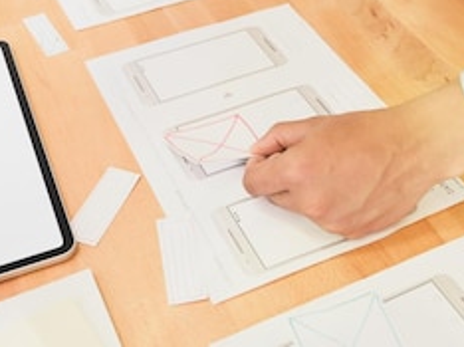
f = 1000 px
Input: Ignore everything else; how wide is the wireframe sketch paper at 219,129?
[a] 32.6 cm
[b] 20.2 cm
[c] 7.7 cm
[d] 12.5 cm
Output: b
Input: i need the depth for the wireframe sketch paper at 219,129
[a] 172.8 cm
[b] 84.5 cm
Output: b
